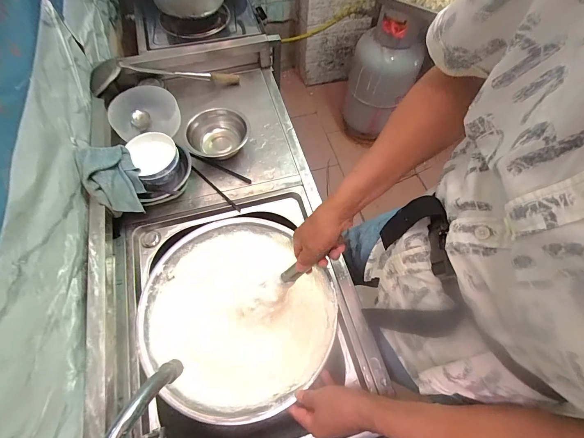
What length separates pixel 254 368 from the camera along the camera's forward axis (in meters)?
0.564

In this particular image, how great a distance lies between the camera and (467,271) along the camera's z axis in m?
0.305

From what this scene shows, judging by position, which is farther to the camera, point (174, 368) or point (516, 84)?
point (174, 368)

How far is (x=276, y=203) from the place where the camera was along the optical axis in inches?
27.24

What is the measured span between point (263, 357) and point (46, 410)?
1.052ft

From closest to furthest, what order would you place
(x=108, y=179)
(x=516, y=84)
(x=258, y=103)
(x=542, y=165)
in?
(x=542, y=165), (x=516, y=84), (x=108, y=179), (x=258, y=103)

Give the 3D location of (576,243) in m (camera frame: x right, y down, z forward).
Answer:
(0.184, 0.016, 0.194)

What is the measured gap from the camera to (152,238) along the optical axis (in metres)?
0.647

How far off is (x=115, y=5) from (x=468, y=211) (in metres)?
1.387

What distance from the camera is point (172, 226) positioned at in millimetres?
659

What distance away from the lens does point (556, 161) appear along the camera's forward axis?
21.1 centimetres

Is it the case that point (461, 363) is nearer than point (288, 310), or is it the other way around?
point (461, 363)

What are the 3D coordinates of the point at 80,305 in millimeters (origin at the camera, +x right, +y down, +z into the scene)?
(-345, 140, 489)

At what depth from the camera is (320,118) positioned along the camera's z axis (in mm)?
1837

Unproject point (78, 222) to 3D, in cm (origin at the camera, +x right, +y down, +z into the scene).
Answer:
(-38.6, 0.6, 54.3)

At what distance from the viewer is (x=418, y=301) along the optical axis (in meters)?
0.377

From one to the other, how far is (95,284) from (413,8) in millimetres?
1368

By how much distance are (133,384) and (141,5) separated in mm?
1148

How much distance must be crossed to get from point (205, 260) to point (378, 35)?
1252 millimetres

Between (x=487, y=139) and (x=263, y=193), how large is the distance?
0.479 metres

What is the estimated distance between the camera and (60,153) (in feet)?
1.773

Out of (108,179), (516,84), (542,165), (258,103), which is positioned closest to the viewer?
(542,165)

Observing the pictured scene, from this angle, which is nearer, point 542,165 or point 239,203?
point 542,165
